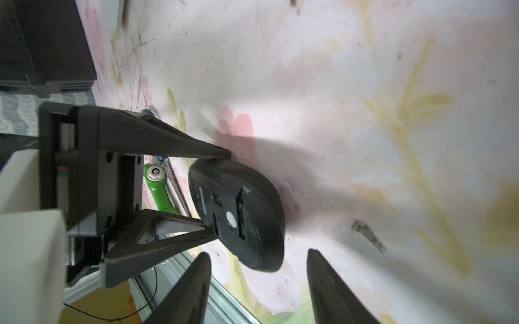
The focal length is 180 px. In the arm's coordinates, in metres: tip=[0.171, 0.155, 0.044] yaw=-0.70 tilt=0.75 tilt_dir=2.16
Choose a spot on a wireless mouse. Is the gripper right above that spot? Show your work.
Wireless mouse: at (258, 207)
Where the gripper would land: (270, 250)
Error right in the image ≈ -0.007 m
Error up in the image ≈ 0.024 m
Image right, in the arm's axes = (cos(yaw), sin(yaw)) = (cos(-0.70), sin(-0.70)) = (0.765, -0.644)
Image up, in the arm's axes = (-sin(yaw), cos(yaw)) = (0.644, 0.765)
Move = error right × image right + error up × image up = -0.007 × (0.765, -0.644) + 0.024 × (0.644, 0.765) = (0.010, 0.023) m
Goal = tip + move = (0.171, 0.155) + (0.010, 0.023) = (0.181, 0.178) m
Length of the move = √(0.010² + 0.023²) = 0.025 m
Lined up (within 0.02 m)? 0.025 ≥ 0.02, so no
